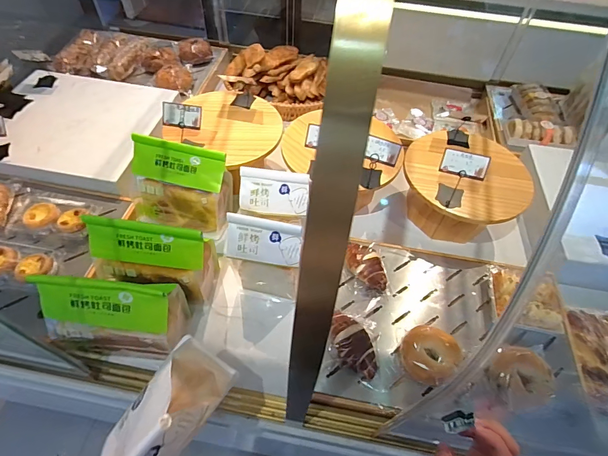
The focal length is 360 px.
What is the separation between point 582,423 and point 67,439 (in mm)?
1403

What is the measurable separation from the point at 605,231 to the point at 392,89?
0.716m

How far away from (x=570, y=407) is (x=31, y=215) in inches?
46.05

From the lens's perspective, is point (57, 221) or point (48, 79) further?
point (48, 79)

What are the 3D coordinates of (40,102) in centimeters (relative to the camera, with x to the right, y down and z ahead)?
(-71.8, -34.2, 97.4)

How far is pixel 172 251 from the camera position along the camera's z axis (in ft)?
2.112

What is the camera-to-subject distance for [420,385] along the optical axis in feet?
2.008

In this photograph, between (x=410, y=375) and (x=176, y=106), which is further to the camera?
(x=176, y=106)

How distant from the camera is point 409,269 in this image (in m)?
0.756

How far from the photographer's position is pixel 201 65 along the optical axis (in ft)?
3.858

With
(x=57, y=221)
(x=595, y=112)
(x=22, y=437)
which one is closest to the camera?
(x=57, y=221)

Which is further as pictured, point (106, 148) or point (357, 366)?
point (106, 148)

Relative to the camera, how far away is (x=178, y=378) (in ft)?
1.396

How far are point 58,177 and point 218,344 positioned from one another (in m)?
0.566

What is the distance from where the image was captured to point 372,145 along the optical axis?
2.418 ft

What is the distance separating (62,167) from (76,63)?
19.25 inches

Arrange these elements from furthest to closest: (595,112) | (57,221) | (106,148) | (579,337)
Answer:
(595,112) > (106,148) > (57,221) > (579,337)

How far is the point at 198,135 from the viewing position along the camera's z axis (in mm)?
846

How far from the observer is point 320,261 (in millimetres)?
250

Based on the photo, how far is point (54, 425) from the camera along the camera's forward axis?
114.6 cm

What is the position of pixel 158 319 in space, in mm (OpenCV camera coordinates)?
(-235, 148, 577)

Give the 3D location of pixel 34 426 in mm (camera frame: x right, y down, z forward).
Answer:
(-862, 634, 1140)

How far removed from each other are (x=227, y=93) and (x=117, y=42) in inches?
20.50
